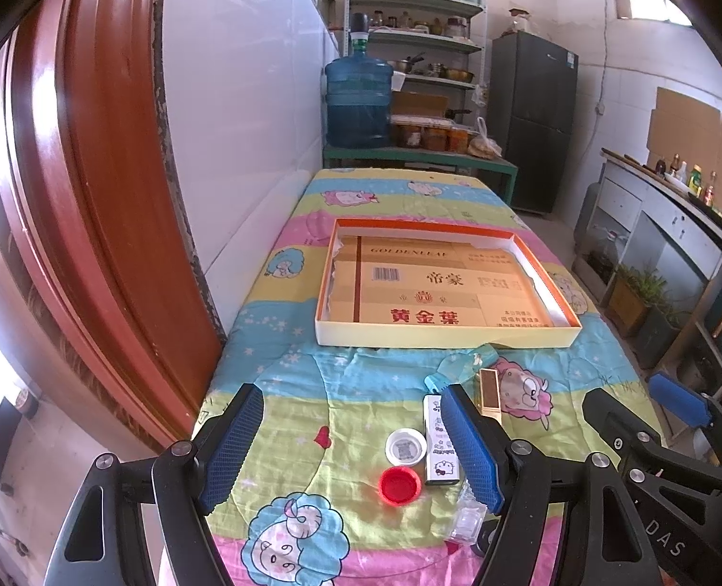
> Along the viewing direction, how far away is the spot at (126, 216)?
I'd say 5.6 in.
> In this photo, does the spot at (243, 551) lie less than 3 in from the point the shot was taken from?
no
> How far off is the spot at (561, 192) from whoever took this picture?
Its depth is about 77.7 in.
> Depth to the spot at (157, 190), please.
About 6.7 in.
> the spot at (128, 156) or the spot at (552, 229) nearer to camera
The spot at (128, 156) is closer.
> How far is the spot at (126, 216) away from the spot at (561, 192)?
Close to 107.5 in.
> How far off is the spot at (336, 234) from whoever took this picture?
About 17.3 in from the camera.
